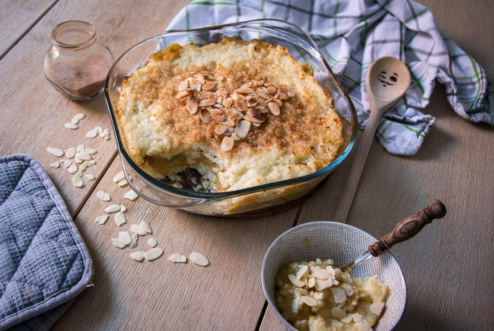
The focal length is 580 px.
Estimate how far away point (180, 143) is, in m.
0.554
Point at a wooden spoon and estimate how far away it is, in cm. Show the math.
Pixel: (380, 101)
Opposite edges: (339, 221), (395, 58)
Size in pixels = √((395 - 339)² + (221 - 58)²) = 172 px
Actual size ≈ 18.8 cm
Depth = focal length · actual size / size in pixels = 580 · 18.8 / 172 = 63.4 cm
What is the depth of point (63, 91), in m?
0.623
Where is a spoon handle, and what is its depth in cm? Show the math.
Pixel: (357, 166)
Opposite edges: (338, 221), (377, 108)
Size in pixels = √((377 - 338)² + (221 - 108)²) = 120 px
Actual size ≈ 12.1 cm
Depth = focal length · actual size / size in pixels = 580 · 12.1 / 120 = 58.5 cm
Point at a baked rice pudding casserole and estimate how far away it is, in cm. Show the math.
Pixel: (228, 117)
Opposite edges: (119, 111), (341, 123)
Size in pixels = √((341 - 119)² + (123 - 111)²) = 222 px
Actual size ≈ 22.0 cm
Depth = focal length · actual size / size in pixels = 580 · 22.0 / 222 = 57.5 cm
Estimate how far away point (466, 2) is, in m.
0.773
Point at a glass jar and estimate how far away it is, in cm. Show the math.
Pixel: (76, 60)
Opposite edges: (69, 21), (84, 99)
Size in pixels = √((84 - 69)² + (99 - 21)²) = 79 px
Actual size ≈ 8.5 cm
Depth = focal length · actual size / size in pixels = 580 · 8.5 / 79 = 62.4 cm
